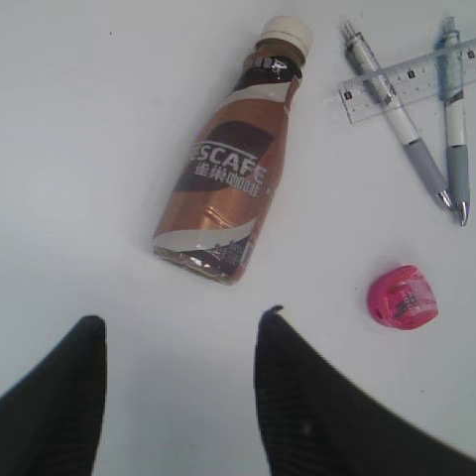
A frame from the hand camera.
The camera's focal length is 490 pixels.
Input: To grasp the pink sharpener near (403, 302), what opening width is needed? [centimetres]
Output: 4.1 cm or so.
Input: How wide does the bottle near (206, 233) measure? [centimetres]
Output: Maybe 5.0 cm.
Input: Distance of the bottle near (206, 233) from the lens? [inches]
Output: Looks like 10.3 in.
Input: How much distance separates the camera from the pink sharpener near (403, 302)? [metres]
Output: 0.320 m.
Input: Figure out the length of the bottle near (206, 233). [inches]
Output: Roughly 6.6 in at its longest.
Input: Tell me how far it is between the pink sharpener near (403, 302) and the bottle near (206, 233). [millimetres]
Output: About 151 mm, straight-line.
